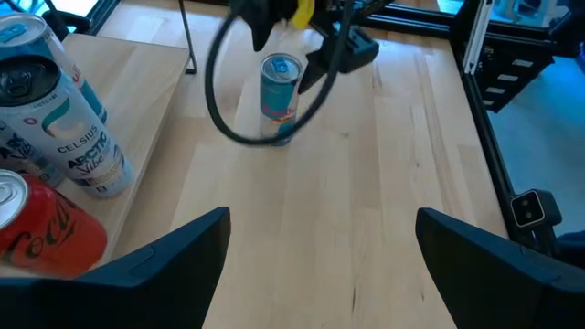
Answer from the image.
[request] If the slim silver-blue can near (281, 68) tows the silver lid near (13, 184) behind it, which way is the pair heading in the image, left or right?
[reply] right
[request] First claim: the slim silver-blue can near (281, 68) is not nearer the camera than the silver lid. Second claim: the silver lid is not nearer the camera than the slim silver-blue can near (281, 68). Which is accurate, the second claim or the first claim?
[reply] the first claim
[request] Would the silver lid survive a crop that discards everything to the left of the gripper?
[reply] no
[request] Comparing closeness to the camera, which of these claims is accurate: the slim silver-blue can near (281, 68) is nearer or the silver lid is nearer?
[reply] the silver lid is nearer
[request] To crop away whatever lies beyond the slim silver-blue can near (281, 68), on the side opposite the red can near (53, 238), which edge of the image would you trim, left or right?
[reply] right
